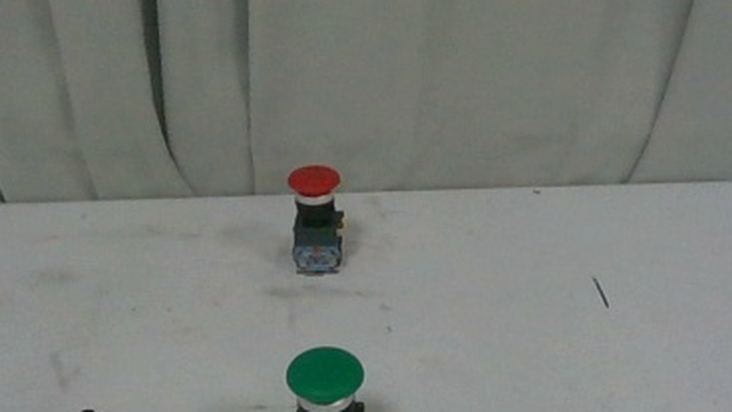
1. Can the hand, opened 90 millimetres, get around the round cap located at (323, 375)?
Yes
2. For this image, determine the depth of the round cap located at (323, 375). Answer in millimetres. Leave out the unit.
390
